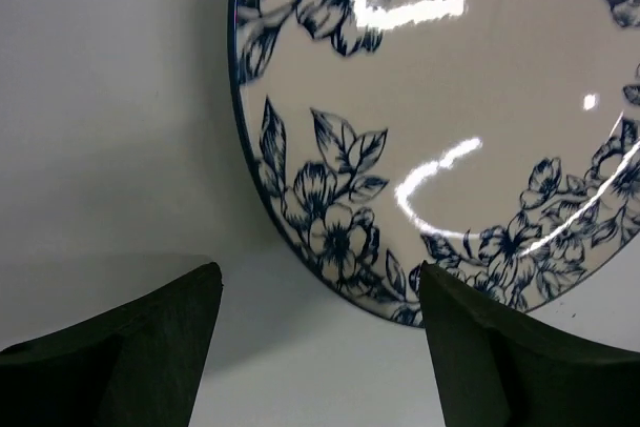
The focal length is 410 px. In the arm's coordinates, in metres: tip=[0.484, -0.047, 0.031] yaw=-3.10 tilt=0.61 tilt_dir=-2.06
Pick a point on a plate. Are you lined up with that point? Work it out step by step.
Plate: at (462, 120)
Where the gripper would land, going straight down: (316, 272)
Gap right in the image ~ 0.063 m
Gap up in the image ~ 0.050 m
Image right, in the arm's axes = (cos(yaw), sin(yaw)) = (cos(-3.10), sin(-3.10)) = (-0.999, -0.042)
Image up, in the arm's axes = (-sin(yaw), cos(yaw)) = (0.042, -0.999)
Move = gap right * image right + gap up * image up = 0.063 * (-0.999, -0.042) + 0.050 * (0.042, -0.999) = (-0.061, -0.053) m
Goal = tip + move = (0.484, -0.047) + (-0.061, -0.053) = (0.423, -0.100) m
Distance to move = sqrt((-0.061)**2 + (-0.053)**2) = 0.081 m
Lined up (within 0.02 m)? 0.081 >= 0.02, so no
